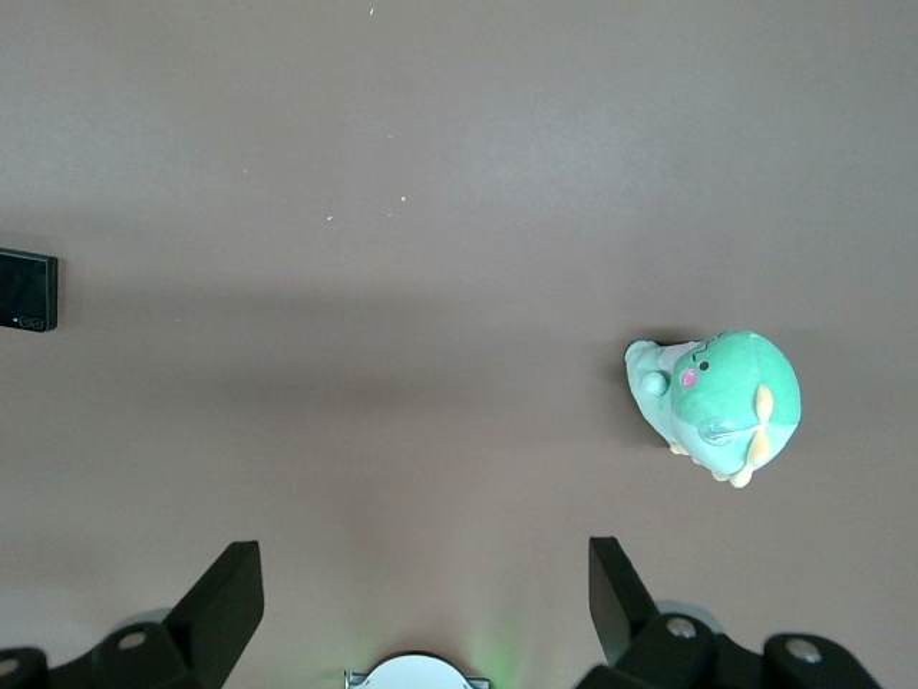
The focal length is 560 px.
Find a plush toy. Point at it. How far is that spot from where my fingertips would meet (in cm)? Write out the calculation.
Where the fingertips would meet: pixel (425, 549), depth ≈ 16.4 cm
Plush toy: pixel (719, 395), depth ≈ 44.9 cm
Ahead = object depth - fingertip depth = 44.9 - 16.4 = 28.5 cm
Right of the fingertips ≈ 21.9 cm
Down from the fingertips ≈ -2.0 cm
Distance = sqrt(ahead^2 + right^2 + down^2) = sqrt(28.5^2 + 21.9^2 + (-2.0)^2) = 36.0 cm
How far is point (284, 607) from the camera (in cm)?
68.9
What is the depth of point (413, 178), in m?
0.576
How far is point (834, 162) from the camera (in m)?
0.565
